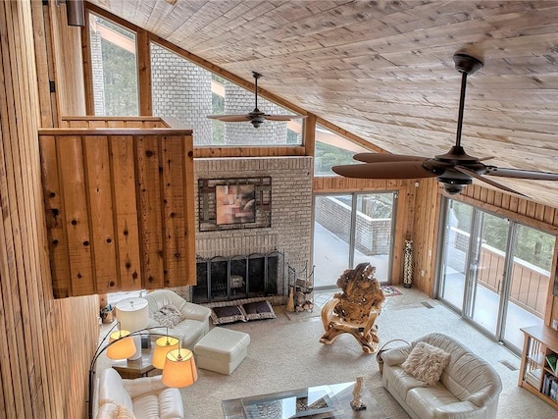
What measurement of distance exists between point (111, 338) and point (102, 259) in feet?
7.47

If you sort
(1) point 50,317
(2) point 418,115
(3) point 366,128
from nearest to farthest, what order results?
(1) point 50,317
(2) point 418,115
(3) point 366,128

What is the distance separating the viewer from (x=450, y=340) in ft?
21.1

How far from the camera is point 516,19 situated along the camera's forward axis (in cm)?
211

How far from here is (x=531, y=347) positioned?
22.4 feet

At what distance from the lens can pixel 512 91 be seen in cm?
305

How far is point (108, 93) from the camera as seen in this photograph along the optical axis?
814cm

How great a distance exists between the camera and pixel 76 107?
18.9 ft

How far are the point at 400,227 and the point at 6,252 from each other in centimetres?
889

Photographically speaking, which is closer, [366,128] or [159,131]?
[159,131]

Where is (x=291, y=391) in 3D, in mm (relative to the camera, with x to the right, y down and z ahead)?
(150, 2117, 6033)

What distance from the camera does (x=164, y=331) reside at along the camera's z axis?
7338 millimetres

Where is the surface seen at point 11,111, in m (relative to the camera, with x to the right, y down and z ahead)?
(-1.06, -0.39, 2.08)

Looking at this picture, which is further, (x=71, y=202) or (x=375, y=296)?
(x=375, y=296)

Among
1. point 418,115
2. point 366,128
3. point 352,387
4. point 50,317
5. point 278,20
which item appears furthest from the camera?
point 366,128

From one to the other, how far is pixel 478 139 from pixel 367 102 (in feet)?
4.06

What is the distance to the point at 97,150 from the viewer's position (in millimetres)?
3032

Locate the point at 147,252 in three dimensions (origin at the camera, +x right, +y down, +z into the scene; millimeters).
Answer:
(-821, 270, 3253)

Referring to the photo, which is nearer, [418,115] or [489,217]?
[418,115]

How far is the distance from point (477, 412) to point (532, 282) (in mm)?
2946

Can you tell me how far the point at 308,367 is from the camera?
7.17m

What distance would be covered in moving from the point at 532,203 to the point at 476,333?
2.39m

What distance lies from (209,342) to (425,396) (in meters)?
2.90
